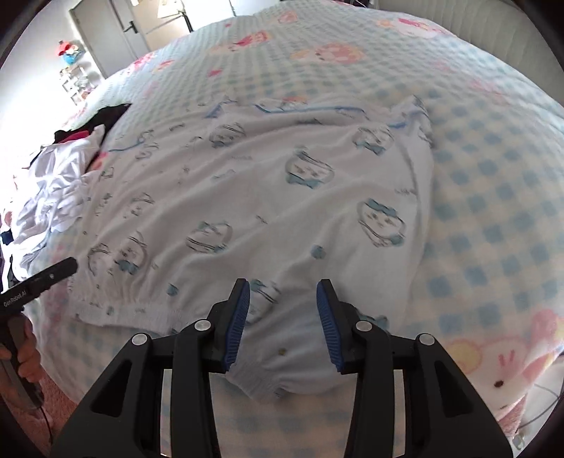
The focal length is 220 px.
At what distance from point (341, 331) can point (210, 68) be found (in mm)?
589

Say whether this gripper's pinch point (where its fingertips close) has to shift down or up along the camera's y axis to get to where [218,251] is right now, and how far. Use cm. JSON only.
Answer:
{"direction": "up", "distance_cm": 2.2}

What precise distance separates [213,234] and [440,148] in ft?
0.705

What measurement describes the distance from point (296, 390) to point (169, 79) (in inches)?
27.84

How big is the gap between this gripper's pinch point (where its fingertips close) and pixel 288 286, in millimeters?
7

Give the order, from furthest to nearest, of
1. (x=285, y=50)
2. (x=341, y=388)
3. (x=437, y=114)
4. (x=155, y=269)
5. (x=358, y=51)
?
1. (x=285, y=50)
2. (x=358, y=51)
3. (x=437, y=114)
4. (x=155, y=269)
5. (x=341, y=388)

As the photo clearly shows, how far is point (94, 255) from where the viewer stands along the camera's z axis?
0.180 m

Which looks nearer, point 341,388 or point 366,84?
point 341,388

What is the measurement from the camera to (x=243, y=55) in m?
0.425

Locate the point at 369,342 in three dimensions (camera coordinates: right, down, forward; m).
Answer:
(0.030, 0.038, 0.062)

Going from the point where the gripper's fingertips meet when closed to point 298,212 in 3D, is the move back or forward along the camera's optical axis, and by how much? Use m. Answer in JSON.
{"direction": "forward", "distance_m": 0.028}

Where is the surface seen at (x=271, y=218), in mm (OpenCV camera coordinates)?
(-7, -9, 160)

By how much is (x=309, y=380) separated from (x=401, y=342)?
71mm

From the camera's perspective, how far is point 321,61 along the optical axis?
0.328 metres

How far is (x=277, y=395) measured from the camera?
109mm

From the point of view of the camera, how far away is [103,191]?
0.244 m

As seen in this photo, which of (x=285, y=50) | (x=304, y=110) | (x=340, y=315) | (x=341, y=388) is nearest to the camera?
(x=340, y=315)

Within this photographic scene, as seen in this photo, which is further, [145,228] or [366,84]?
[366,84]

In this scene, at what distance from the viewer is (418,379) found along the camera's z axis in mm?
46

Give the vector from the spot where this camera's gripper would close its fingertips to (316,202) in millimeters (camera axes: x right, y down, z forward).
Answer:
(25, -57, 29)

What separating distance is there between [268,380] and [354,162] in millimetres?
180

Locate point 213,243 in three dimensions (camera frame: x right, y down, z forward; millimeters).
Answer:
(-49, 9, 153)

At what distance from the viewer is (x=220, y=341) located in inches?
2.73

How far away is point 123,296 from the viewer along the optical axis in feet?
0.478

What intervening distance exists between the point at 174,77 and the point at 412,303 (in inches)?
27.30

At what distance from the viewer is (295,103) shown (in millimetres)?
257
